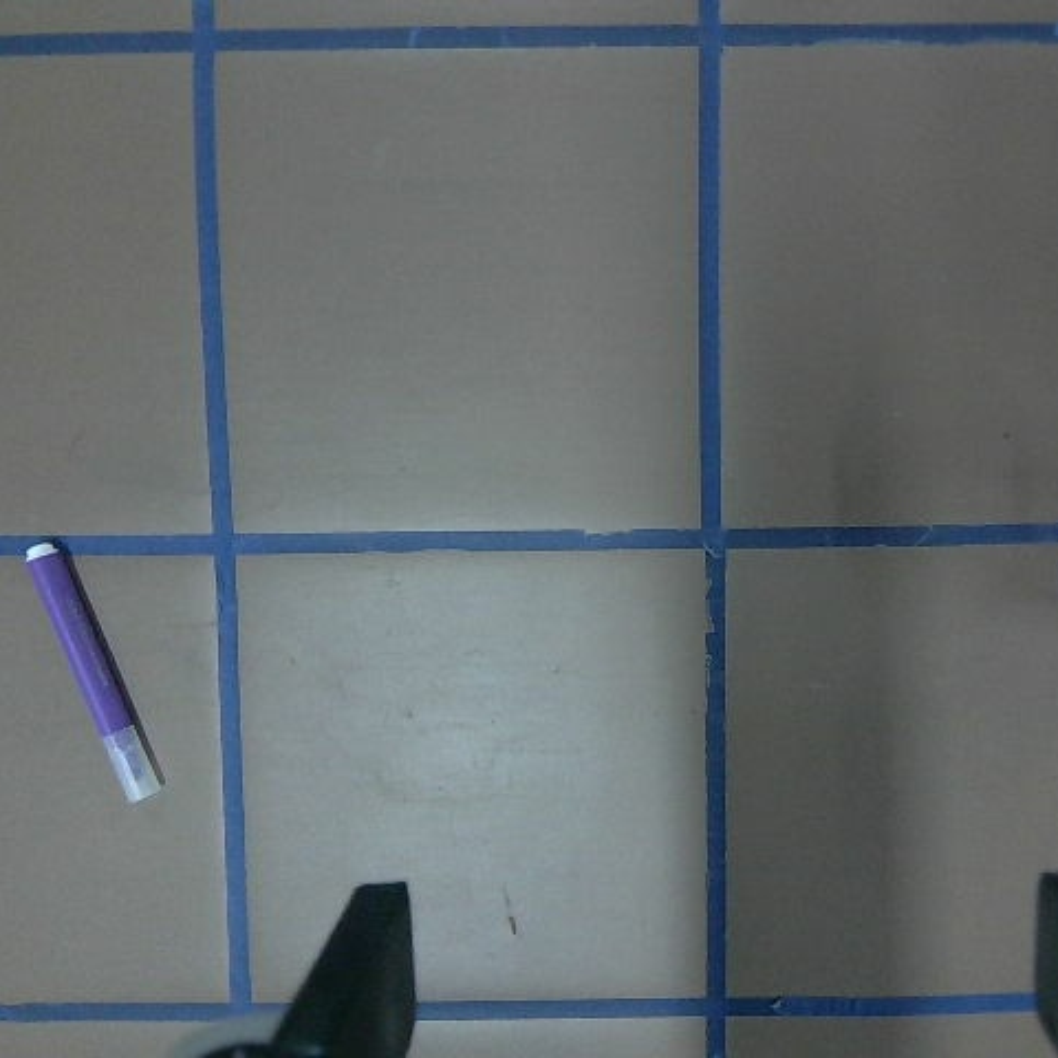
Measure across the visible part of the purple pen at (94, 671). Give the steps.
True size ≈ 13.6 cm
Edge pixels: (40, 542), (147, 796)
Size in the image = √((147 - 40)² + (796 - 542)²) = 276 px
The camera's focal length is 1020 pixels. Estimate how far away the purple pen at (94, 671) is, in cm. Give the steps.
Distance from the camera = focal length · true size / size in the image = 1020 · 13.6 / 276 = 50.3 cm
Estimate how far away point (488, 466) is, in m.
0.501
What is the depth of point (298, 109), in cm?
48.8
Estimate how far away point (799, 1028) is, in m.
0.523
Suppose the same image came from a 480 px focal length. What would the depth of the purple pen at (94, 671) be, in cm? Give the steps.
Distance from the camera = focal length · true size / size in the image = 480 · 13.6 / 276 = 23.7 cm
